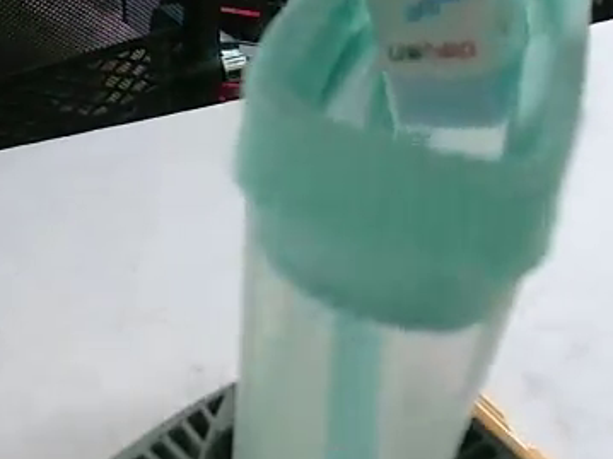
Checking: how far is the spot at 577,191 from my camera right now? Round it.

About 45 centimeters from the camera.

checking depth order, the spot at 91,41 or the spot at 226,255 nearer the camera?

The spot at 226,255, it seems.

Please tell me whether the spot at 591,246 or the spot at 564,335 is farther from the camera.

That would be the spot at 591,246.

